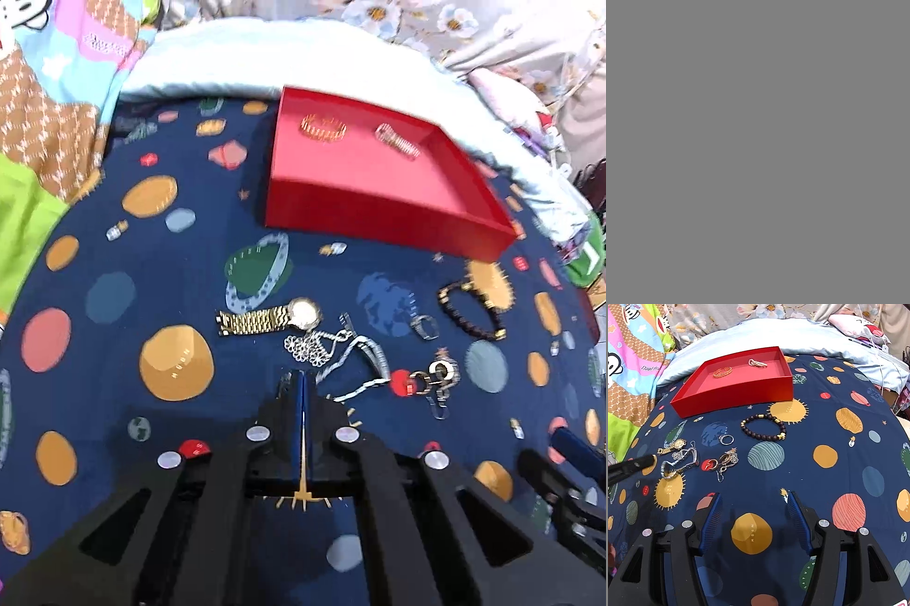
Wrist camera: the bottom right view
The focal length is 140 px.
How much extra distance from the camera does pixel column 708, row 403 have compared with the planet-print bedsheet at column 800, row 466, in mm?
Approx. 73mm
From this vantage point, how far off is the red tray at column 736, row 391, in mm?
Approx. 229mm
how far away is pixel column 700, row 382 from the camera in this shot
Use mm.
Approx. 357mm
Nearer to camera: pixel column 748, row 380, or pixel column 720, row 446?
Pixel column 720, row 446
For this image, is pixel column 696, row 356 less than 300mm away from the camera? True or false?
False
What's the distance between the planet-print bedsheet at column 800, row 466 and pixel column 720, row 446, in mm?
Approx. 123mm
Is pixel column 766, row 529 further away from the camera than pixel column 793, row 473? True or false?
False
